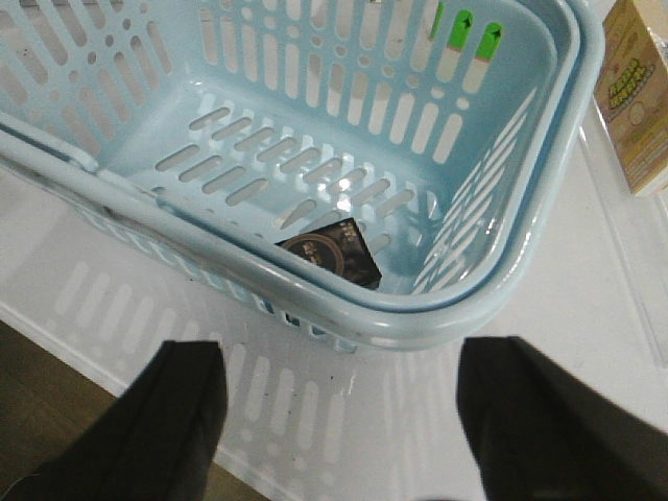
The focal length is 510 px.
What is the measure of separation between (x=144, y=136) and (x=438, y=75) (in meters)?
0.242

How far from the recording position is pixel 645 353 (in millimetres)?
380

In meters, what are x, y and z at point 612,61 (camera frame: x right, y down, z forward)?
(0.246, -0.155, 0.453)

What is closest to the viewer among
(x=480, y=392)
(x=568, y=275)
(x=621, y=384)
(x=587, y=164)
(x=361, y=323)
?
(x=480, y=392)

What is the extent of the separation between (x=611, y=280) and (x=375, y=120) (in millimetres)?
223

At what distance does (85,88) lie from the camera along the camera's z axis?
0.359 metres

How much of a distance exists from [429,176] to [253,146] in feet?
0.490

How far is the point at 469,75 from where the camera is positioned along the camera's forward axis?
1.100 feet

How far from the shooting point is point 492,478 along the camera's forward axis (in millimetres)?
90

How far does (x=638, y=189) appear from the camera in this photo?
0.427 metres

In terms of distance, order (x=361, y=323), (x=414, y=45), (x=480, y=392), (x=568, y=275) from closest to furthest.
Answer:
(x=480, y=392) < (x=361, y=323) < (x=414, y=45) < (x=568, y=275)

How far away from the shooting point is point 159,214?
0.652 ft

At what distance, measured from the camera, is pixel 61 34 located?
323 millimetres

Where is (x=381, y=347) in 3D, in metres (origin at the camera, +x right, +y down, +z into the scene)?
(0.019, 0.041, 0.194)

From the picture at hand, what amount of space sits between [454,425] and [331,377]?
0.089 m

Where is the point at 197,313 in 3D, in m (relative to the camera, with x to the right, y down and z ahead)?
(-0.097, 0.055, 0.375)

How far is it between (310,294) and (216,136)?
11.17 inches

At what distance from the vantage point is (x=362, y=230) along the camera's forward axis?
15.87 inches

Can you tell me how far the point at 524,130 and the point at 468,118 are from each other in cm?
11.5

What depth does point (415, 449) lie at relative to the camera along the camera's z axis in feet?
1.126

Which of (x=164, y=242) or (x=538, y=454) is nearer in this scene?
(x=538, y=454)

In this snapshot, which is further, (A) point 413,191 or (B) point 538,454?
(A) point 413,191

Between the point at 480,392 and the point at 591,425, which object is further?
the point at 480,392
